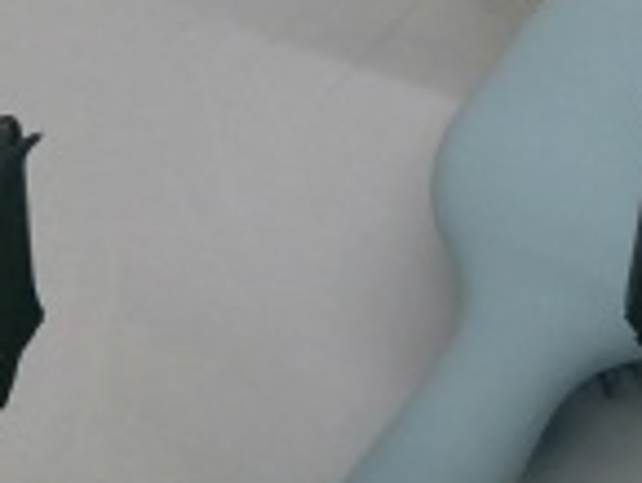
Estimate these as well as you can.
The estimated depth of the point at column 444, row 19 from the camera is 0.274 m.
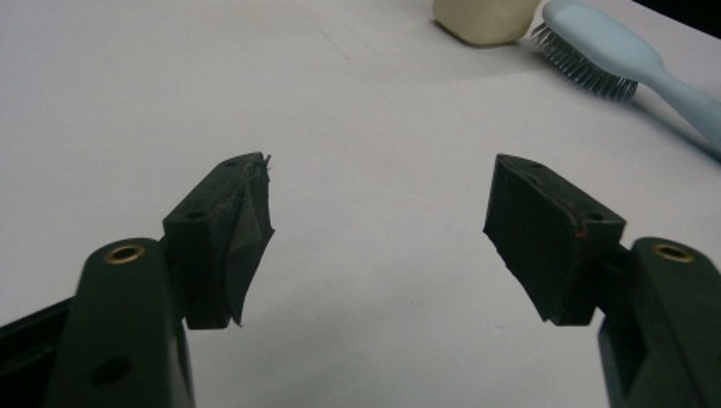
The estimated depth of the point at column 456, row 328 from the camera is 0.151 m.
